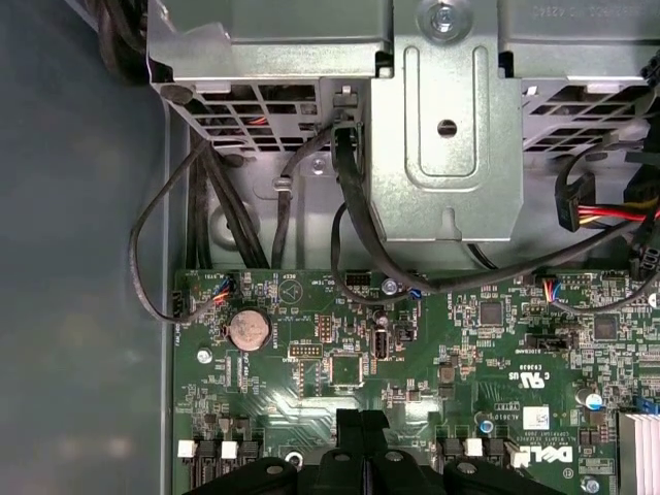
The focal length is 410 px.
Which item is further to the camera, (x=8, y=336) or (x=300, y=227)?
(x=300, y=227)

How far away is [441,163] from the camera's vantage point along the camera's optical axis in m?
0.128

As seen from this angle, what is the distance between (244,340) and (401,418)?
88mm

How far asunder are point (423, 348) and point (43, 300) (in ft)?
0.533

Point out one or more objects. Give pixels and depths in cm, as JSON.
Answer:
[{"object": "metal drive cage", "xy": [443, 155], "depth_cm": 12.8}]

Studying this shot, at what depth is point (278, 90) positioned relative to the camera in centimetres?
14.3

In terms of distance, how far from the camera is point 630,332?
206mm

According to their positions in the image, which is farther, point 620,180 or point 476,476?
point 620,180

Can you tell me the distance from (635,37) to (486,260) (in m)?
0.110

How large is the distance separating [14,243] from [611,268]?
0.262 metres

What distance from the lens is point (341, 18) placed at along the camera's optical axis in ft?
0.430

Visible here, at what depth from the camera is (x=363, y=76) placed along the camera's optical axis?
0.131 metres

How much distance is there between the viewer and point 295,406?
0.207 m

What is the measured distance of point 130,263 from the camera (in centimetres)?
17.0

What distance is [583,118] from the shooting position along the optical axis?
0.548 ft

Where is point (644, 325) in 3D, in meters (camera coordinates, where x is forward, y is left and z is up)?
(0.206, -0.160, -0.037)

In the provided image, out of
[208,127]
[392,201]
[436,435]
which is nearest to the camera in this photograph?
[392,201]

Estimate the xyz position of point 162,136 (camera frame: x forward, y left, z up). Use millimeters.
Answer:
(201, 83, 58)
